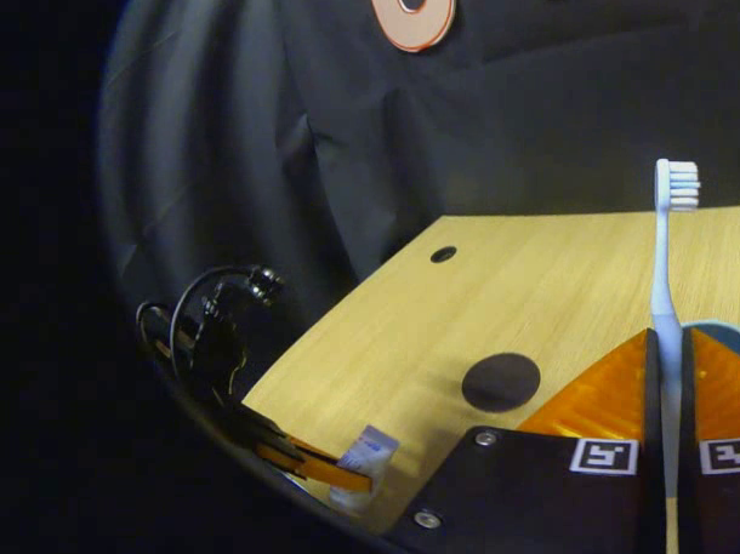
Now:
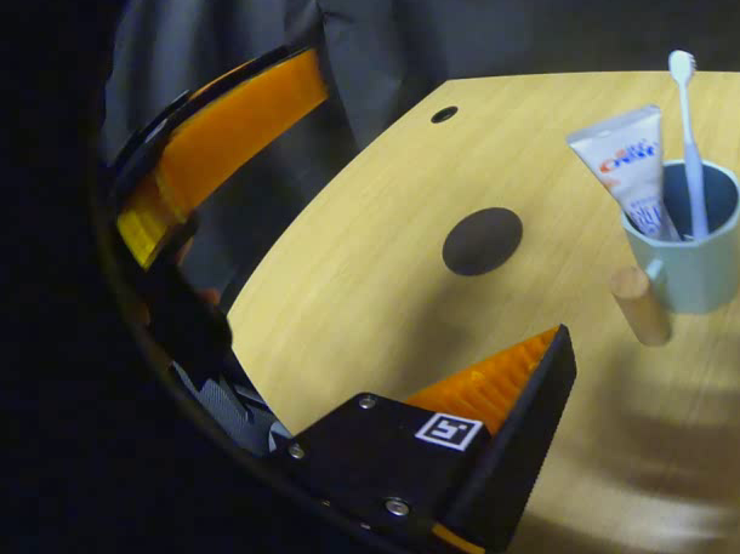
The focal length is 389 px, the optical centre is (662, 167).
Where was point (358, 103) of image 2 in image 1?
[354, 233]
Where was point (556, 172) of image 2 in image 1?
[565, 318]
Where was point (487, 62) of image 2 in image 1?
[482, 201]
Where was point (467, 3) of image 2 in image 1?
[459, 138]
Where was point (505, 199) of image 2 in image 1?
[517, 344]
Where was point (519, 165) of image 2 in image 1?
[528, 311]
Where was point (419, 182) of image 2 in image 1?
[426, 322]
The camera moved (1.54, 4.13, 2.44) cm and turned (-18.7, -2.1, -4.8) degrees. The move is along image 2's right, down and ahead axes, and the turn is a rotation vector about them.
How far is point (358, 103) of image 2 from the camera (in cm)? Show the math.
Same point in image 1: (354, 233)
Lens distortion: too large to triangulate
Depth by eye ≈ 73.0 cm
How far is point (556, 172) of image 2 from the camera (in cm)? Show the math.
Same point in image 1: (565, 318)
Lens distortion: too large to triangulate
Depth by eye ≈ 42.7 cm
